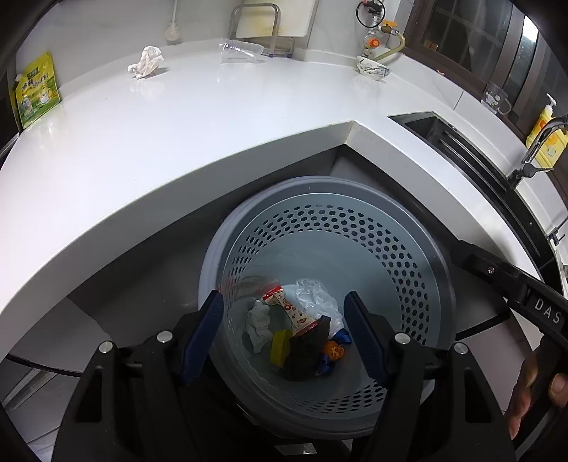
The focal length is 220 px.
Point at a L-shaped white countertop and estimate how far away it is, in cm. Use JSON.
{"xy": [177, 135], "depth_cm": 14.7}
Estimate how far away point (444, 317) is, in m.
0.18
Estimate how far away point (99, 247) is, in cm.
10.0
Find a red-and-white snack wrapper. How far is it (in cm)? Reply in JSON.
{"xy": [291, 313], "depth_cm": 36.0}
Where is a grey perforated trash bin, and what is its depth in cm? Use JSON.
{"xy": [408, 256], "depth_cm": 25.4}
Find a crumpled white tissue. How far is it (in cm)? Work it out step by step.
Location: (258, 323)
Edges: (245, 328), (269, 325)
Span in the image = √((269 − 245)² + (328 − 325)²) = 24 px
Actual span ≈ 4.2 cm
Depth = focal length × actual span / span in the image = 220 × 4.2 / 24 = 38.5 cm
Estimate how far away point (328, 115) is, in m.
0.21
